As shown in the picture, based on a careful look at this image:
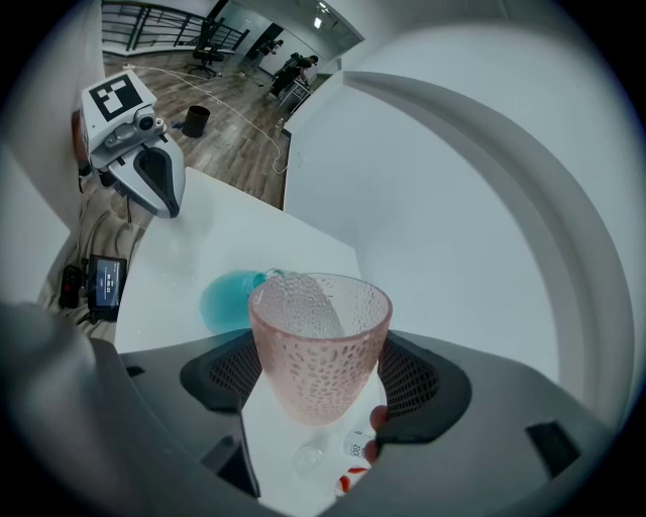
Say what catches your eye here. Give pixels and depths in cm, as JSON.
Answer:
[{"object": "pink cup", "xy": [318, 342], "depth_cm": 5.3}, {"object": "teal container", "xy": [231, 300], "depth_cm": 14.8}]

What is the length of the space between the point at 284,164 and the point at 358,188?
1664 mm

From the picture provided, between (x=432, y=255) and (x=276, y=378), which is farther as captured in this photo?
(x=432, y=255)

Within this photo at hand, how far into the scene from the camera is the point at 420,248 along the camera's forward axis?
48.4cm

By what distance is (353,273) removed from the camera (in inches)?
21.40

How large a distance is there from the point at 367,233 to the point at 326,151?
1033 mm

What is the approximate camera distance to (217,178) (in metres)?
1.125

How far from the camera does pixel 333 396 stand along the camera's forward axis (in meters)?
0.068

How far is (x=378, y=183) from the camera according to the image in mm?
709

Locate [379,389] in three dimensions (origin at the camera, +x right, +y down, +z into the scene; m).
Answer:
(0.188, 0.435, 0.391)

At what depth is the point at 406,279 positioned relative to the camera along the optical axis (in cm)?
49.0

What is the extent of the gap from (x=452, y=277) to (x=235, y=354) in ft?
1.798

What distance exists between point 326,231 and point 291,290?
80.7 cm

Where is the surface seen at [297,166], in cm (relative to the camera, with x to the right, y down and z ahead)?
(-28.5, -106.7, 163.2)

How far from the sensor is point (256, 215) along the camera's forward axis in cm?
33.8

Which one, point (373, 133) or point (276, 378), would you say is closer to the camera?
point (276, 378)

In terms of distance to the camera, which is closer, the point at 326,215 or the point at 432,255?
the point at 432,255

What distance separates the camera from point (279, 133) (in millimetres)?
2290
